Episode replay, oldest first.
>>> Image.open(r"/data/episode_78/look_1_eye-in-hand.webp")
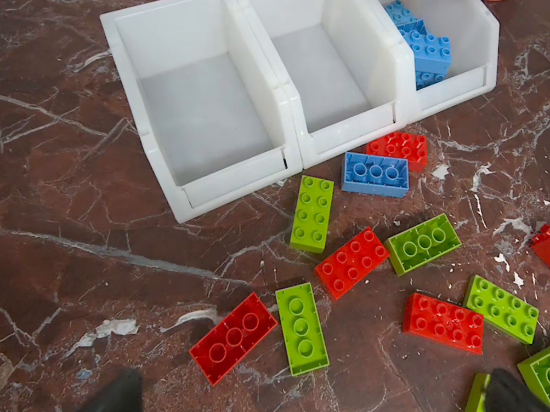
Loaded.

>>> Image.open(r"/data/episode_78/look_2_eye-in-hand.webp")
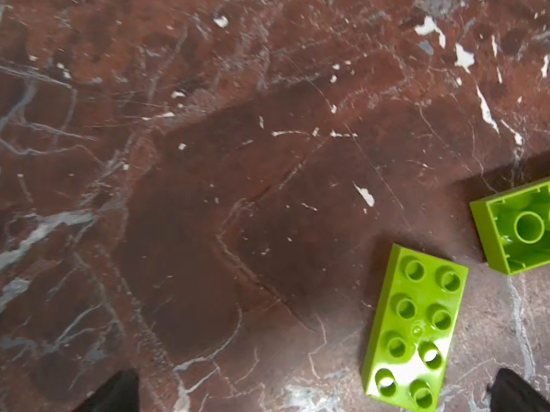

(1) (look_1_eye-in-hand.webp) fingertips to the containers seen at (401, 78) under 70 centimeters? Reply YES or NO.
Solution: YES
